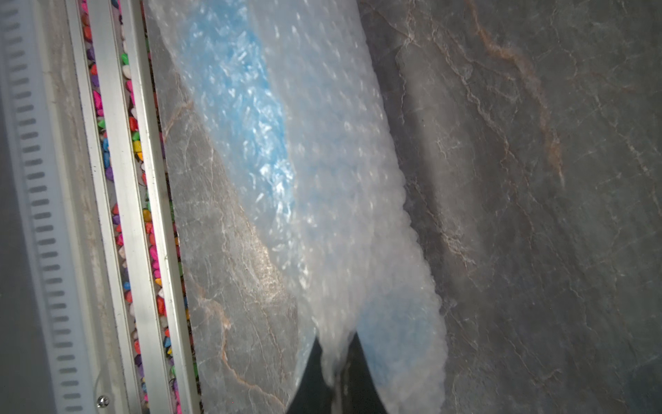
[request] What distance separates the spot at pixel column 537, row 225 from the camera?
[reply] 0.171 m
[request] Along the viewing direction, how far away is the spot at pixel column 164, row 401?
[reply] 0.211 m
[request] Next: the spot at pixel column 441, row 31 or the spot at pixel column 147, row 159, which is closer to the camera?
[reply] the spot at pixel column 441, row 31
[request] Distance from the spot at pixel column 499, row 276 to the spot at pixel column 180, row 191?
[reply] 0.258 m
[request] Work out how far the spot at pixel column 131, row 137 is from the camera's viewpoint.
[reply] 0.199 m
[request] Say how far the spot at pixel column 164, row 401 is from the spot at pixel column 441, row 31.
[reply] 0.364 m
